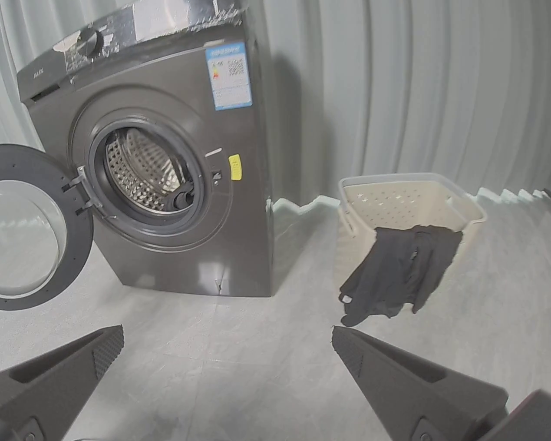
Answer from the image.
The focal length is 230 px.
Of the surface at column 51, row 208 and the surface at column 61, row 78, which has the smaller depth? -> surface at column 61, row 78
Between the surface at column 146, row 65 and the surface at column 369, row 202, which is further from where the shot was taken? -> surface at column 369, row 202
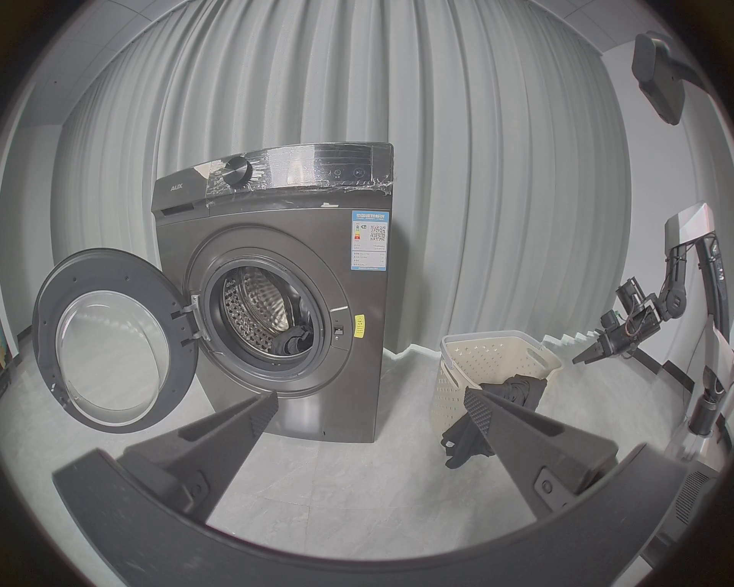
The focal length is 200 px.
Of the surface at column 384, row 111 and the surface at column 254, row 454, which has the smaller depth? -> surface at column 254, row 454
Between the surface at column 513, row 321 and the surface at column 233, row 179, which is further from where the shot was taken? -> surface at column 513, row 321
